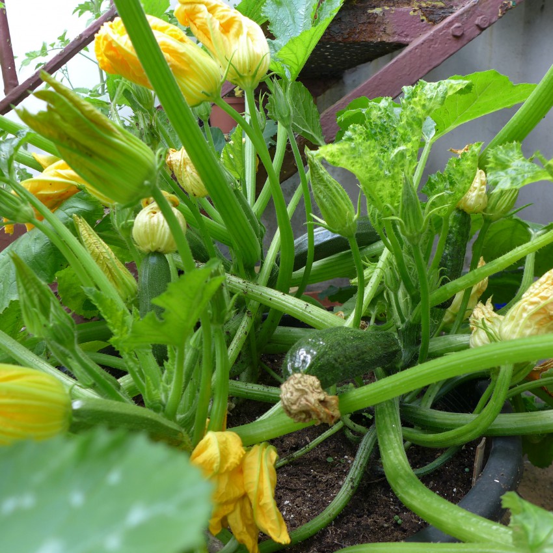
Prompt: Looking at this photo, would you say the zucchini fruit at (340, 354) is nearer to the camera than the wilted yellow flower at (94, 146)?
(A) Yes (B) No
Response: B

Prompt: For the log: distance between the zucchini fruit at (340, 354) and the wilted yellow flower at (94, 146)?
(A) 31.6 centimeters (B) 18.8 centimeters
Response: A

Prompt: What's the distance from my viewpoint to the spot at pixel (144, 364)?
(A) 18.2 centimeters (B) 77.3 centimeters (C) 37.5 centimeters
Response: B

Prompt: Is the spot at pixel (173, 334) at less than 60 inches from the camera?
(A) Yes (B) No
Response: A

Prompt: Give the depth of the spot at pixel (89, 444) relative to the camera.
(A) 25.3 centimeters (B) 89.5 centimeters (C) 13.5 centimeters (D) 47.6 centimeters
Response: D

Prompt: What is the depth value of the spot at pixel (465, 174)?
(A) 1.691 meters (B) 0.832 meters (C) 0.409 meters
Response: B

